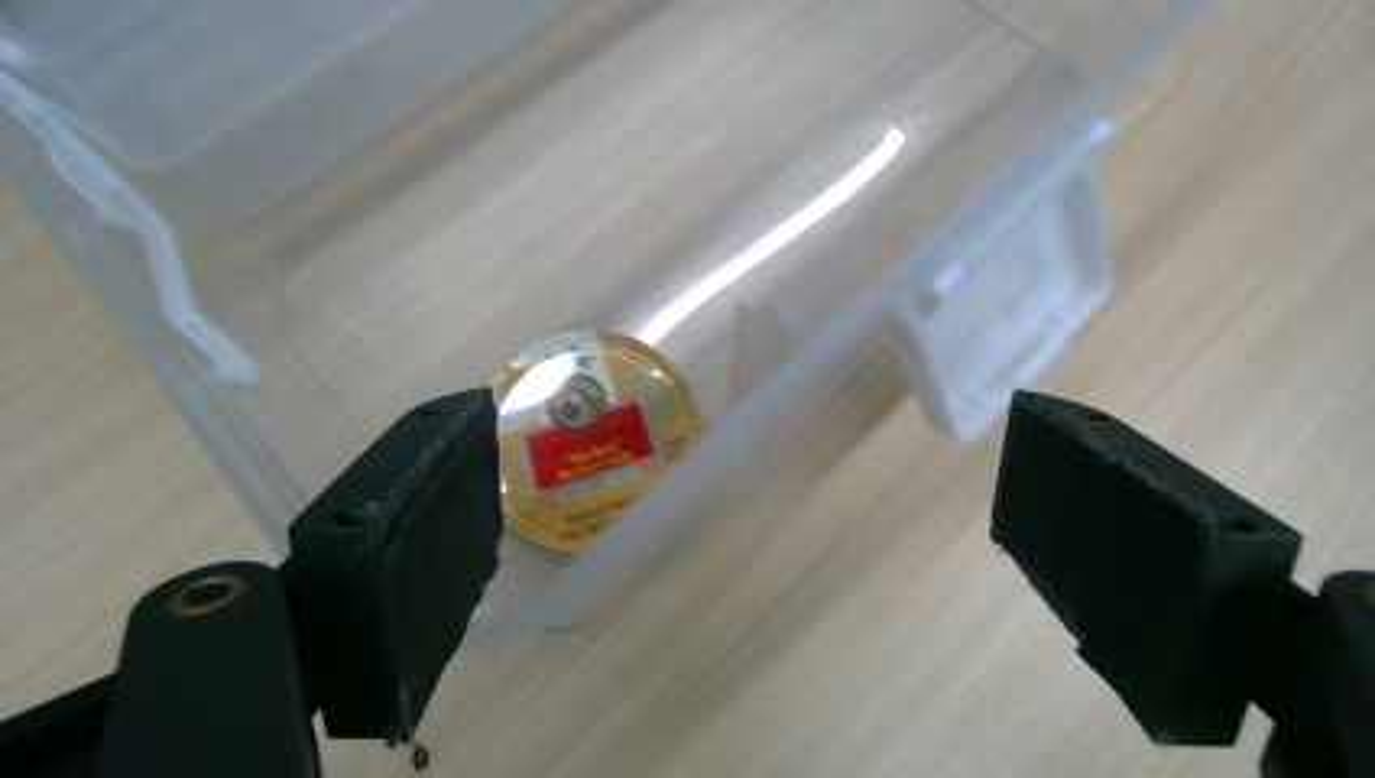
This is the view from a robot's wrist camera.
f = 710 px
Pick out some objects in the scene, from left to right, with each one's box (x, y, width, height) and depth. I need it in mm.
clear plastic container: [0, 0, 1203, 642]; 273 mm
round gold tin: [493, 331, 211, 223]; 216 mm

